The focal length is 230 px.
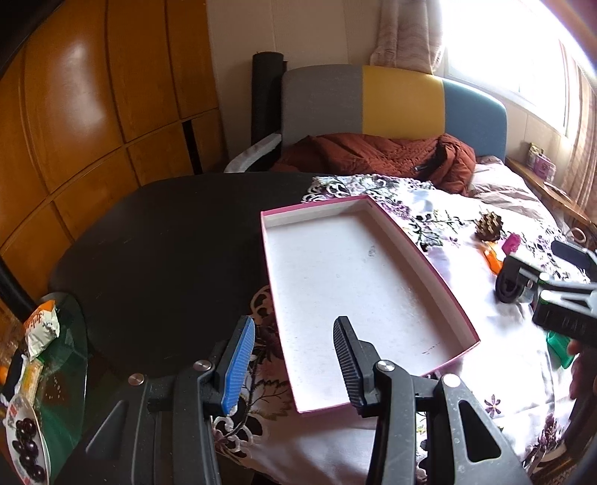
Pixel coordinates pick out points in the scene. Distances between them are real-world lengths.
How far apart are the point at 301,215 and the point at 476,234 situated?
337mm

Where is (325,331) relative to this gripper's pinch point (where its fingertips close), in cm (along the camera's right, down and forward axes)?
(3.4, 4.0, 9.9)

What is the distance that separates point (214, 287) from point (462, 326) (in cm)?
30.7

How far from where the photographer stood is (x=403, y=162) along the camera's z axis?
25.46 inches

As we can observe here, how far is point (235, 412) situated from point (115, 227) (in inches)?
21.70

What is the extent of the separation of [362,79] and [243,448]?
3.878 feet

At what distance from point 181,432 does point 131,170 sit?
1026 mm

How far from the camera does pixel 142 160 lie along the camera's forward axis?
0.769 meters

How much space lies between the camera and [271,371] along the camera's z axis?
0.202 meters

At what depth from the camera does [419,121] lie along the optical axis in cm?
74.5

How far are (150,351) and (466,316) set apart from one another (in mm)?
359

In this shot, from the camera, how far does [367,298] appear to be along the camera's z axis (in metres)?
0.255

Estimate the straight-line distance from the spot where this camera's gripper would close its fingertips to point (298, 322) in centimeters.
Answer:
11.6

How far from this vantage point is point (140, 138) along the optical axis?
2.362ft

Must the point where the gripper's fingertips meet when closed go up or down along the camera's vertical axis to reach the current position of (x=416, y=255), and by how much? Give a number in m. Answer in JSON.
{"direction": "up", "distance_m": 0.041}

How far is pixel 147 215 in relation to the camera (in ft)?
1.569

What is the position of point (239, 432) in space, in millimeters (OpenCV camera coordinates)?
(-49, 156, 161)

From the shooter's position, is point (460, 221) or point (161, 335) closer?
point (161, 335)

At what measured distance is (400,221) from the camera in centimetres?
36.1

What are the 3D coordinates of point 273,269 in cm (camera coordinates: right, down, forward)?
(-2.6, 1.3, 30.4)

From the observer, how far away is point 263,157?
976 millimetres

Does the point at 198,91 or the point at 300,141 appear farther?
the point at 198,91

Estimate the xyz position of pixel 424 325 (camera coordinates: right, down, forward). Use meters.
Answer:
(0.144, 0.072, 0.216)

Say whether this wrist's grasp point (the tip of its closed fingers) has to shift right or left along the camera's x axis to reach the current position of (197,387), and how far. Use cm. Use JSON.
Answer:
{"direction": "left", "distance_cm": 3.2}

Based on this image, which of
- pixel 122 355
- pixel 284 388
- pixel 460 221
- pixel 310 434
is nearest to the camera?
pixel 310 434

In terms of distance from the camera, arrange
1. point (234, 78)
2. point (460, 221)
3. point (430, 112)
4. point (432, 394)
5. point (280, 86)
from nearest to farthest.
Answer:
point (432, 394)
point (460, 221)
point (430, 112)
point (280, 86)
point (234, 78)

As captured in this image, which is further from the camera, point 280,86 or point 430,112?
point 280,86
